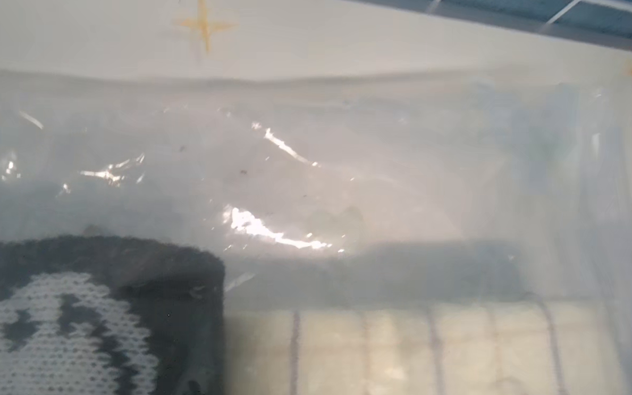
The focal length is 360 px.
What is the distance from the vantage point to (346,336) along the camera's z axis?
14.7cm

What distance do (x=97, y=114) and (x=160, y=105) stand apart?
0.105 ft

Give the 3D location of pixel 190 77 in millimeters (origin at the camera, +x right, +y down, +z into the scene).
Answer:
(-71, -60, 200)

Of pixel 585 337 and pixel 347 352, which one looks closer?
pixel 347 352

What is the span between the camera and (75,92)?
6.65 inches

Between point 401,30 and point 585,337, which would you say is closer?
point 585,337

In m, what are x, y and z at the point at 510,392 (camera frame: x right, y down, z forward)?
(0.080, 0.077, 0.158)

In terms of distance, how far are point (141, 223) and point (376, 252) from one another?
0.420 ft

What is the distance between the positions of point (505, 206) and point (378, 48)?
5.04 inches

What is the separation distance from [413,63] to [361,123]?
0.068 metres

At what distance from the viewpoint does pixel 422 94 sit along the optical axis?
0.271 meters

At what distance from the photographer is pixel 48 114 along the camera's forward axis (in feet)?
0.521

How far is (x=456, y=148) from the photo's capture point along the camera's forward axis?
26.6 cm

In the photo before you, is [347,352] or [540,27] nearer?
[347,352]

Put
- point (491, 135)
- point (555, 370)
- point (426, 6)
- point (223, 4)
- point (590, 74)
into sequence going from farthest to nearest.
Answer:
point (590, 74), point (426, 6), point (491, 135), point (223, 4), point (555, 370)

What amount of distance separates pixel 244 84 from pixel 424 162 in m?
0.121

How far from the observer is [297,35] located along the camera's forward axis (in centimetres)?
24.4

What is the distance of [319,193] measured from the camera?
0.207m

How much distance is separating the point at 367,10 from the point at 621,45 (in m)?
0.276

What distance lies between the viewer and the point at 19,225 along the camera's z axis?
13.5cm

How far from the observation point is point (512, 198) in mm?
270

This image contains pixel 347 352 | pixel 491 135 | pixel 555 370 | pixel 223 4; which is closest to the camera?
pixel 347 352

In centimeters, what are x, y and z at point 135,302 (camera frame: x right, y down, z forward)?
(-6.1, 3.3, 10.9)
